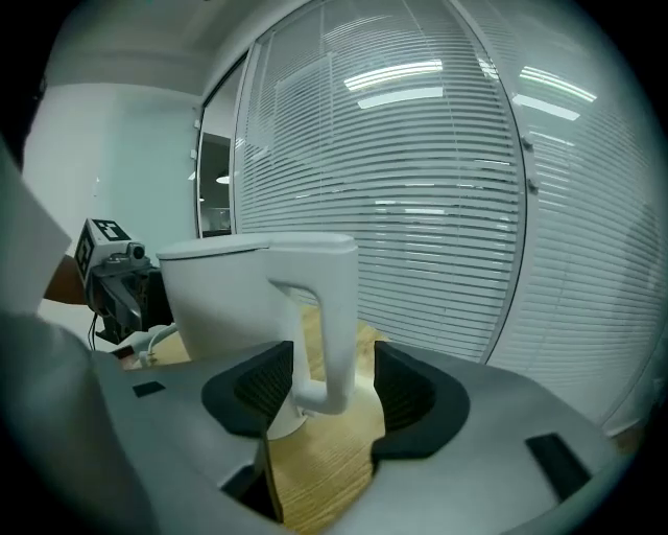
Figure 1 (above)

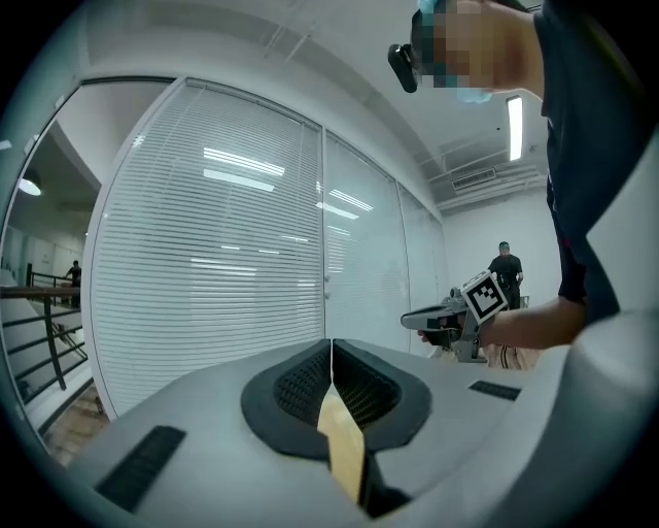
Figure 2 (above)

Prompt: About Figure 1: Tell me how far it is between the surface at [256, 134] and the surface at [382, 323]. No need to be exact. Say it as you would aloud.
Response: Thirty-eight inches

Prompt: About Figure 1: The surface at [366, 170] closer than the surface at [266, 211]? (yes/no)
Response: Yes

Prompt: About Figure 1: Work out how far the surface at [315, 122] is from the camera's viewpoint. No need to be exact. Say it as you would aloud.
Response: Seventeen inches

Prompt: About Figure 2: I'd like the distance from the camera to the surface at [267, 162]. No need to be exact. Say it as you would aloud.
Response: Thirty inches

